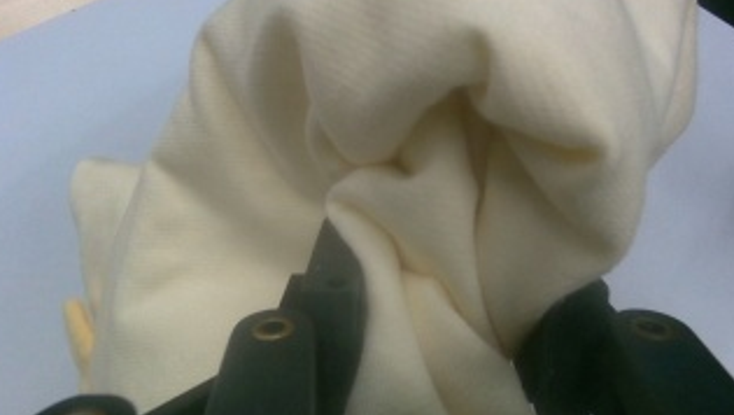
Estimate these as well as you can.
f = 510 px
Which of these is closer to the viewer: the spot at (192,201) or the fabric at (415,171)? fabric at (415,171)
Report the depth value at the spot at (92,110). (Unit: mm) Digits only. 281
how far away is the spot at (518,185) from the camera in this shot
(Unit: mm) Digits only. 76
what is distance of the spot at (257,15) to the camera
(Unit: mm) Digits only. 88
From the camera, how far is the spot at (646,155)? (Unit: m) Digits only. 0.071
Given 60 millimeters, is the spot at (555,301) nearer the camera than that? nope
